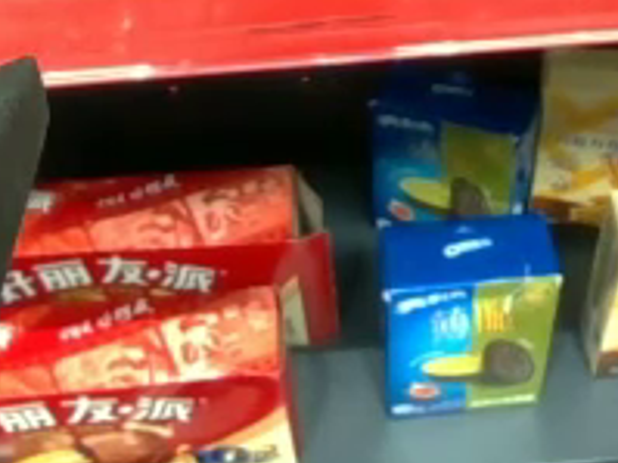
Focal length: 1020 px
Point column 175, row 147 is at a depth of 70.4 cm.
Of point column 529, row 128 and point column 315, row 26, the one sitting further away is point column 529, row 128.
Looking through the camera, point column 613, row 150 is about 57.0 cm away.
